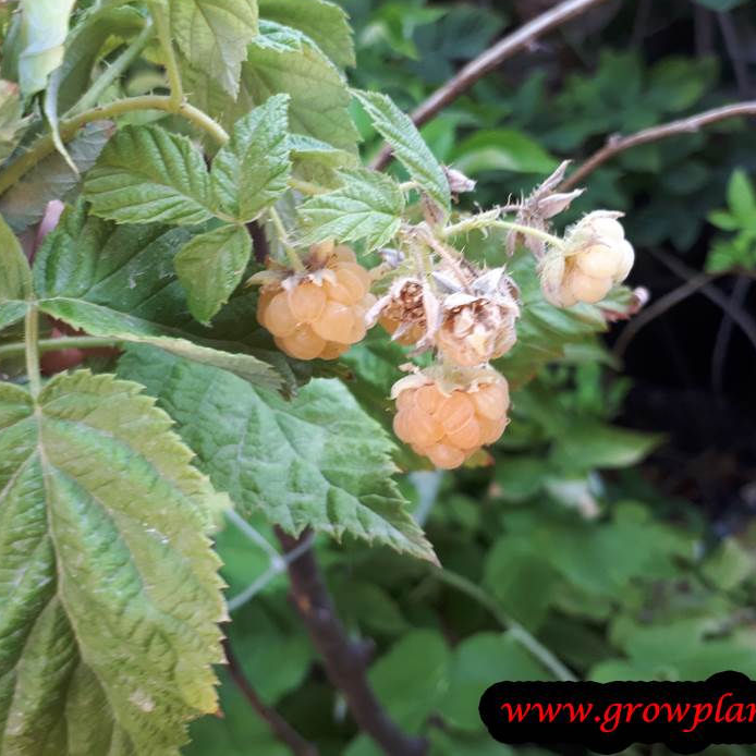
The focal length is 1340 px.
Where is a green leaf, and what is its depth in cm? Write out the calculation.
Location: (287, 450)
Opposite edges: (121, 358), (433, 550)
Size in the image = √((433 − 121)² + (550 − 358)²) = 366 px
Real size ≈ 7.1 cm
Distance from the camera = focal length × real size ÷ size in the image = 1340 × 7.1 ÷ 366 = 26.0 cm
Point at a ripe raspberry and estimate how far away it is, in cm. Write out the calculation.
Location: (317, 305)
Opposite edges: (273, 336), (366, 271)
Size in the image = √((366 − 273)² + (336 − 271)²) = 113 px
Real size ≈ 1.9 cm
Distance from the camera = focal length × real size ÷ size in the image = 1340 × 1.9 ÷ 113 = 22.5 cm
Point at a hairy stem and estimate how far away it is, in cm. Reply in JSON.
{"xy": [76, 127], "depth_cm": 23.3}
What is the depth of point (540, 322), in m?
0.305
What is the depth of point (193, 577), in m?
0.221
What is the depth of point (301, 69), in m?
0.256
